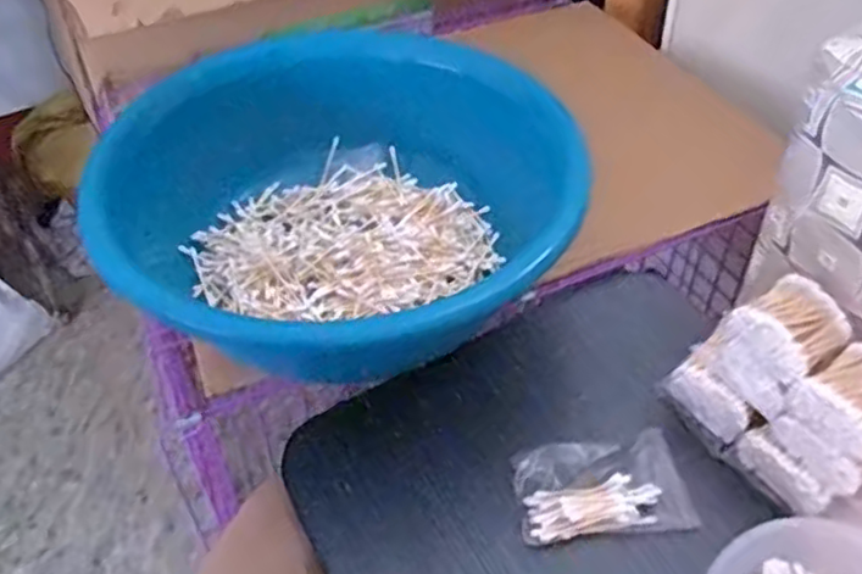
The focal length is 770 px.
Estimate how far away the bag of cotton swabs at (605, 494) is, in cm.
55.8
